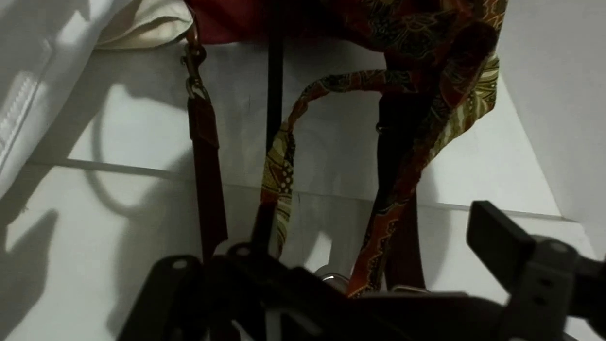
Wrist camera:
Q: Find the distance between the reddish-brown leather strap located at (405,243) and the camera. Report lengths in mm.
A: 251
Q: Which is closer to where the photo was taken from, the patterned cloth handle located at (384,224) or the metal clip located at (191,68)?
A: patterned cloth handle
Q: Estimate, in the real 3D scene, the distance from the spot at pixel (40,15) to the metal clip located at (191,68). Report lengths in mm.
A: 131
Q: is the spot at pixel (319,271) closer than 100 mm to the camera
(Y/N)
A: N
Q: How far is the spot at pixel (334,280) from where the picture was taken? Report lengths in mm.
A: 247
Q: I'd like to know which is nearer the camera: the spot at pixel (185,279) or the spot at pixel (40,15).
A: spot at pixel (185,279)
